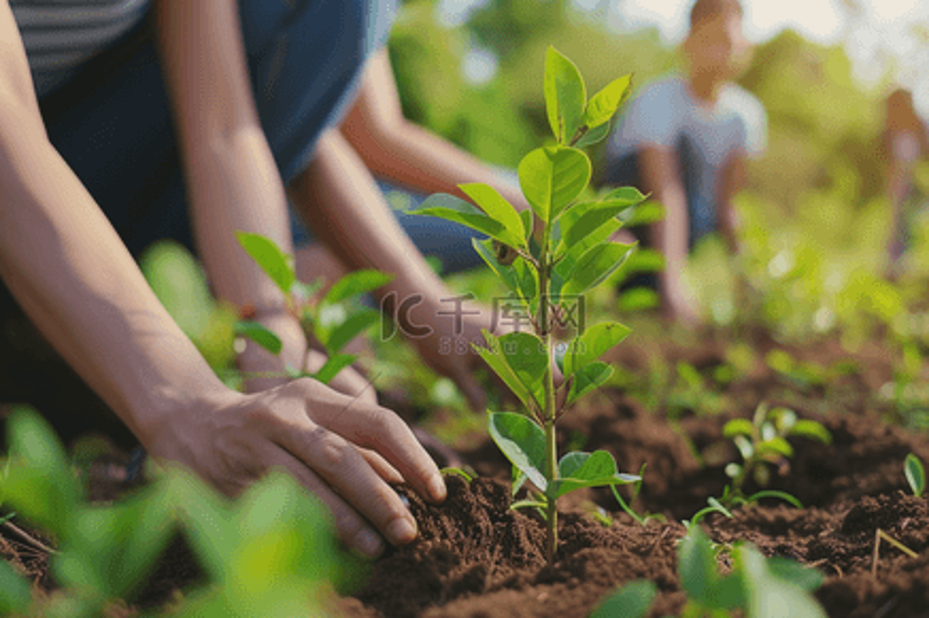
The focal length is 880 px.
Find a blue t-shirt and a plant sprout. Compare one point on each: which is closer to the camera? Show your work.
Blue t-shirt: at (687, 139), depth ≈ 227.1 cm
Plant sprout: at (549, 285), depth ≈ 44.1 cm
Depths: 44.1 < 227.1
Answer: plant sprout
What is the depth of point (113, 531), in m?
0.33
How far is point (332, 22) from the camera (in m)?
0.89
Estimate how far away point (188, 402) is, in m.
0.46
